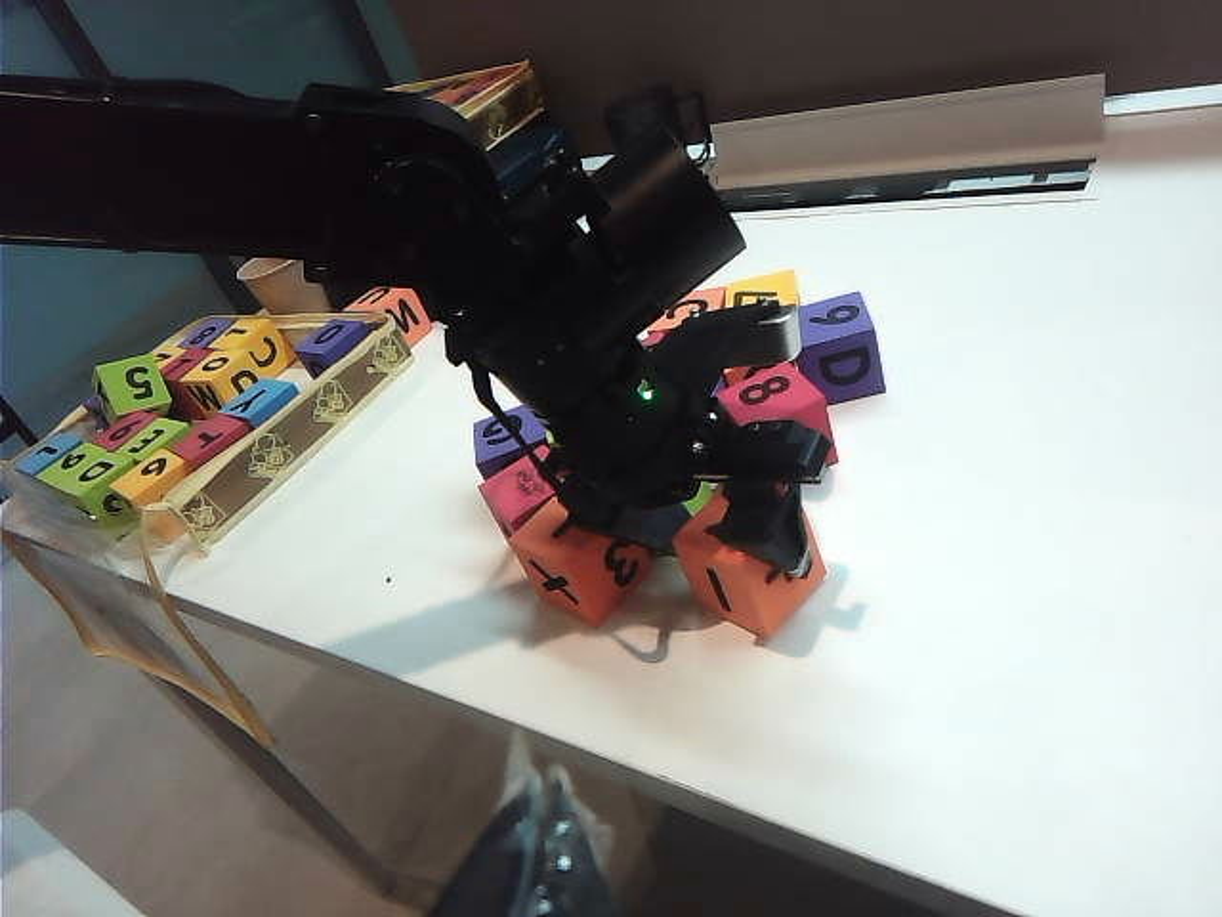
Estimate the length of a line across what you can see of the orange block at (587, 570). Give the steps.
True span ~ 7.0 cm
Endpoints: (518, 531), (626, 592)
Apparent span = sqrt((626 - 518)**2 + (592 - 531)**2) = 124 px
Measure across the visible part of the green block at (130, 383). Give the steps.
True span ~ 4.9 cm
Endpoints: (125, 360), (136, 409)
Apparent span = sqrt((136 - 125)**2 + (409 - 360)**2) = 50 px
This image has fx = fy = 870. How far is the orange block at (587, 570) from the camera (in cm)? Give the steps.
Distance = focal length * true span / apparent span = 870 * 7.0 / 124 = 49.1 cm
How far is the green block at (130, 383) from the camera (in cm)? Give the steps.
Distance = focal length * true span / apparent span = 870 * 4.9 / 50 = 85.3 cm
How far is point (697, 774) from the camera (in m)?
0.394
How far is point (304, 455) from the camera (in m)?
0.738
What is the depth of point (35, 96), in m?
0.258
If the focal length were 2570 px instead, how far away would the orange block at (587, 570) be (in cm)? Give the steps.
Distance = focal length * true span / apparent span = 2570 * 7.0 / 124 = 145.1 cm
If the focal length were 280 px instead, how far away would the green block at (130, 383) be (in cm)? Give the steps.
Distance = focal length * true span / apparent span = 280 * 4.9 / 50 = 27.4 cm
